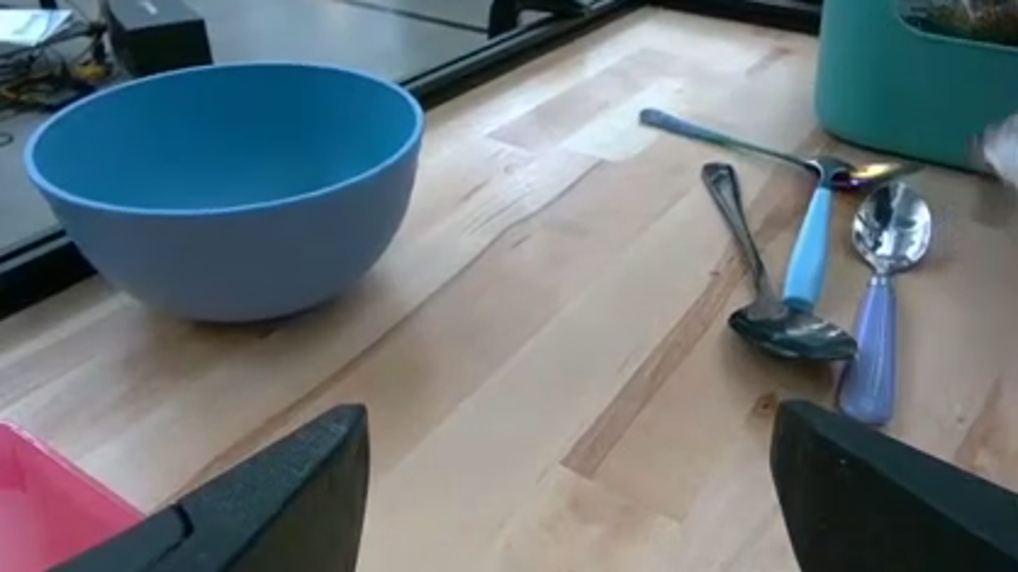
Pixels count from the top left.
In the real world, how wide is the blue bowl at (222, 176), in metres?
0.126
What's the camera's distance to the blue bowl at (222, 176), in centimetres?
37.2
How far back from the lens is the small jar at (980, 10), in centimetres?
42.1
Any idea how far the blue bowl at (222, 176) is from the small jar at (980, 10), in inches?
15.9
